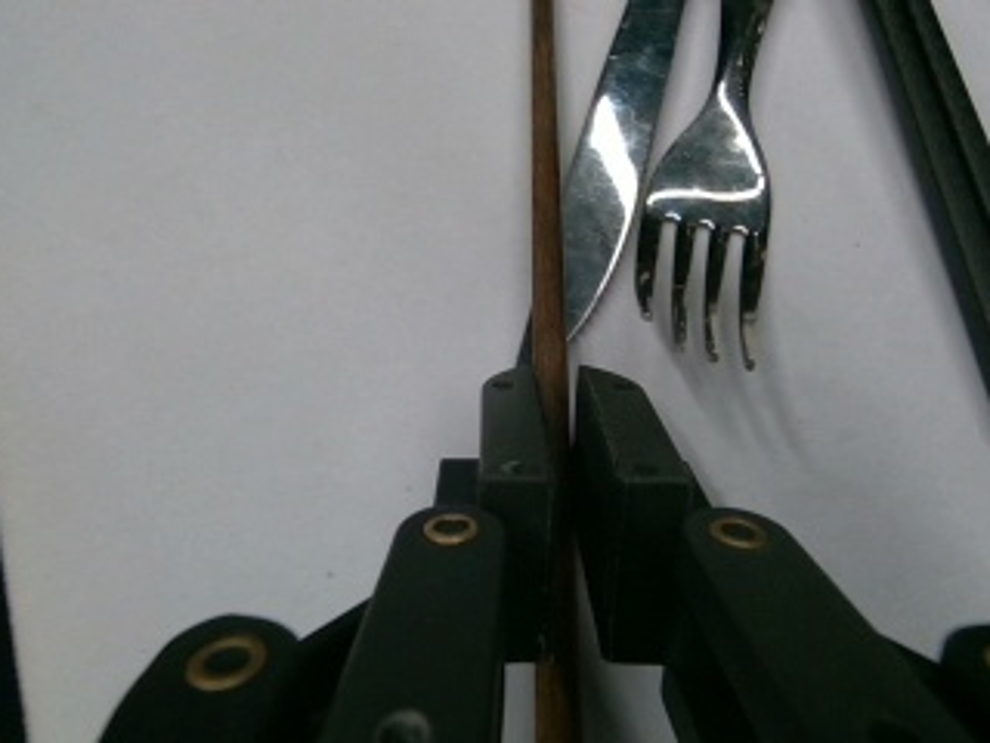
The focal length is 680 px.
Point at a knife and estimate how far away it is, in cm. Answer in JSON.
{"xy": [614, 153], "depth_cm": 13.7}
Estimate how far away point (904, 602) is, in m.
0.098
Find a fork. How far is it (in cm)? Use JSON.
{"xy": [706, 187], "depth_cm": 13.0}
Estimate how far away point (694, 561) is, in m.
0.064
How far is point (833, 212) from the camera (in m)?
0.128
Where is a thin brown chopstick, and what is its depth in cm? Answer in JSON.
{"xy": [546, 187], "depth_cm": 13.4}
